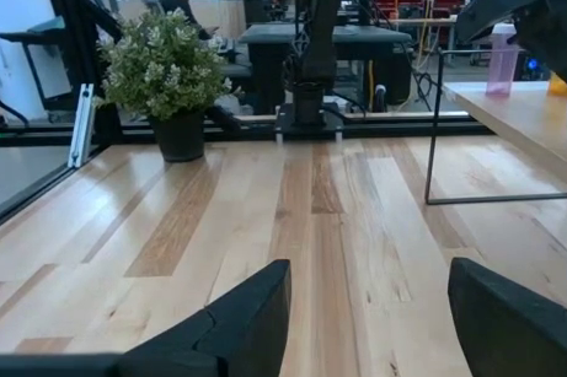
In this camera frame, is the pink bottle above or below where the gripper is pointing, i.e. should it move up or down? up
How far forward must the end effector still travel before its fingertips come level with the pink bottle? ~29.7 cm
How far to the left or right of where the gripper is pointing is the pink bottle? 14.5 cm to the right
